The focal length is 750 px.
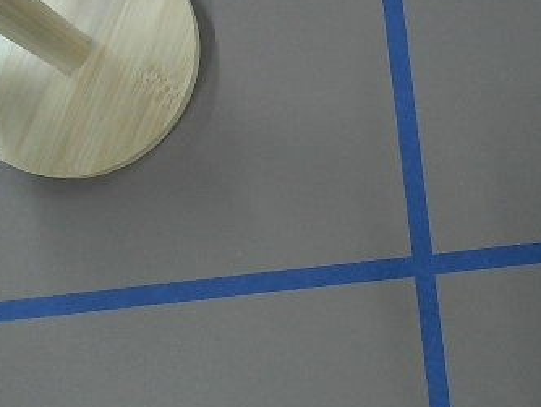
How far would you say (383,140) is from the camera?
37.0 cm

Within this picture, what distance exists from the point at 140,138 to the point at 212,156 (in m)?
0.036

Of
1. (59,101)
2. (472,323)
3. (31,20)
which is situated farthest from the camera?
(59,101)

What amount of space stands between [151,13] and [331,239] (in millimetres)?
142

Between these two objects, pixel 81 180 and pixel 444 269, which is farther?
pixel 81 180

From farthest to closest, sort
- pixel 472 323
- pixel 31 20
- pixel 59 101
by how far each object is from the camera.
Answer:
1. pixel 59 101
2. pixel 472 323
3. pixel 31 20

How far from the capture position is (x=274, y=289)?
374 millimetres

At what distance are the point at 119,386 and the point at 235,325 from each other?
6.5cm

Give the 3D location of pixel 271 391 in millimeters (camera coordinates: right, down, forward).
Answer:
(1, 92, 370)

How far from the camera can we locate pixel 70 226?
0.392 m

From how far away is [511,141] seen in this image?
360mm

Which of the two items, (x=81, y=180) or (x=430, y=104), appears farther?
(x=81, y=180)

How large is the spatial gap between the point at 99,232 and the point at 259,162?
0.088 meters

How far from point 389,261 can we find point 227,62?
0.424ft

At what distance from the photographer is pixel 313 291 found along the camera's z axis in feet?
1.216

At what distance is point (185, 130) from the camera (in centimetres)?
38.6

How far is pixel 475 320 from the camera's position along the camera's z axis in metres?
0.357

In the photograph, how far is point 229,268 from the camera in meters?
0.378

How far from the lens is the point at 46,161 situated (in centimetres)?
38.3

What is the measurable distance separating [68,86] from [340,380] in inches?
7.72

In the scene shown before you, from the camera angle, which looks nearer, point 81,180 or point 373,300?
point 373,300

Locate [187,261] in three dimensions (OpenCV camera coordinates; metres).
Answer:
(-0.041, 0.029, 0.382)

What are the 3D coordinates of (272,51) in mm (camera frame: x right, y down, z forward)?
(1, -77, 382)
